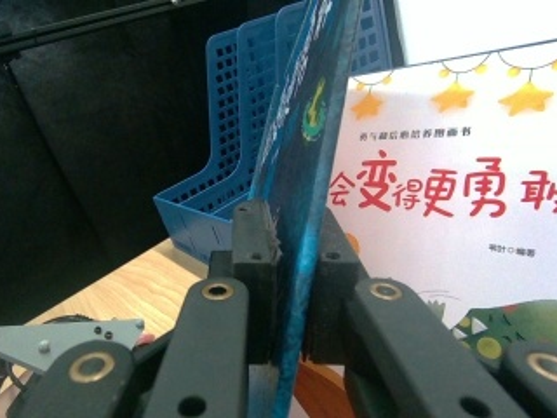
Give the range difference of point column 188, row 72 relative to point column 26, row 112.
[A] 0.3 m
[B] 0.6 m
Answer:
A
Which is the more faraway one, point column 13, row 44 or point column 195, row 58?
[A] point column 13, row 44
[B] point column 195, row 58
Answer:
B
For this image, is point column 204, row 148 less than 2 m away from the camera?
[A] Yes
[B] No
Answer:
A
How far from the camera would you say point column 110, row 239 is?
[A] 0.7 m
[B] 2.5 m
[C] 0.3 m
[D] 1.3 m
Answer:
D
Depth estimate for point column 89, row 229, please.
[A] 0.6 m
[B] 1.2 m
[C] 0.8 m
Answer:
B
